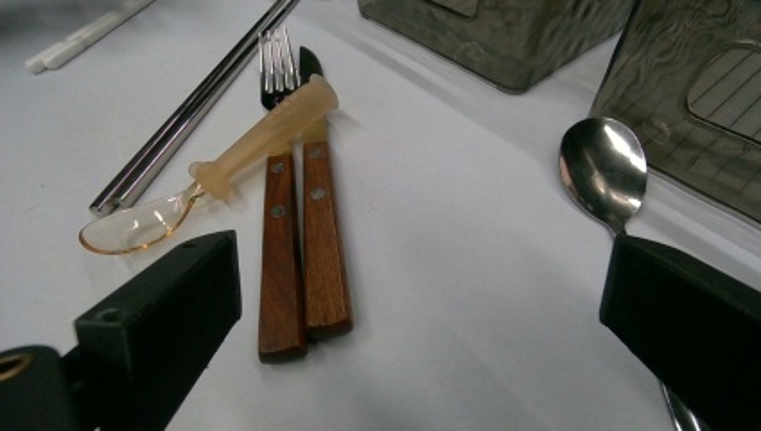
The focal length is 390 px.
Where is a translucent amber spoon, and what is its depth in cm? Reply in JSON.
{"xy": [128, 230], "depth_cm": 16.2}
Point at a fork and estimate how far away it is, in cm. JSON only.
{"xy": [284, 347], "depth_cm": 12.8}
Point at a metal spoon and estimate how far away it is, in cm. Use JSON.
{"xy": [603, 164], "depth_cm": 16.6}
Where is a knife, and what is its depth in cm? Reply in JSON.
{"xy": [325, 286], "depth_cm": 14.0}
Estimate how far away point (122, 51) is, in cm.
28.1
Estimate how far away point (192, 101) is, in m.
0.231
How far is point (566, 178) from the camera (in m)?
0.170
